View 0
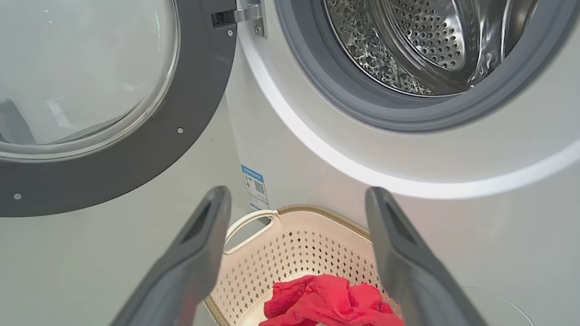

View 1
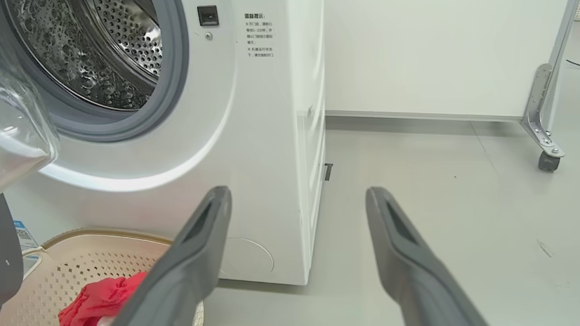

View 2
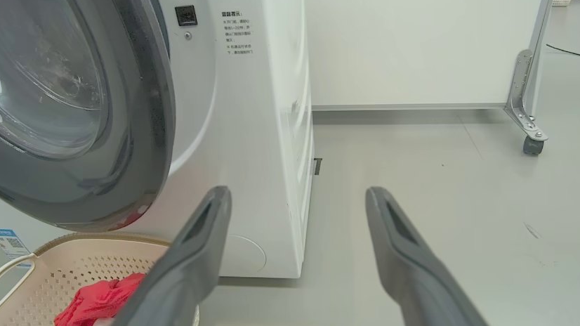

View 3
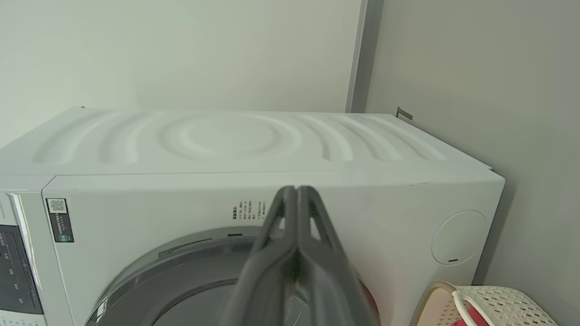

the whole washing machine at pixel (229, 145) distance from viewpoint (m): 0.63
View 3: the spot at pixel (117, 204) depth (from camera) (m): 0.46
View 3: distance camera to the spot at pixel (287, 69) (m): 1.05
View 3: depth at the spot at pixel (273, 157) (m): 0.58
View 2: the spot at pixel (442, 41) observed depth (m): 0.96
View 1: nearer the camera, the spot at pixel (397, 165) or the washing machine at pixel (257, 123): washing machine at pixel (257, 123)
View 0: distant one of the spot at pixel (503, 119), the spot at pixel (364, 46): spot at pixel (364, 46)
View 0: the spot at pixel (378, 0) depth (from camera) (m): 0.43
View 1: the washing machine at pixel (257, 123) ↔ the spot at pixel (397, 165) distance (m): 0.63
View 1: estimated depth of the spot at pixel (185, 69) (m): 0.43
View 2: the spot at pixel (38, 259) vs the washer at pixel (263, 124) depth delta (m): 0.10
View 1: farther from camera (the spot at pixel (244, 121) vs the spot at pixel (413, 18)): spot at pixel (413, 18)
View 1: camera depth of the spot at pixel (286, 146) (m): 0.44
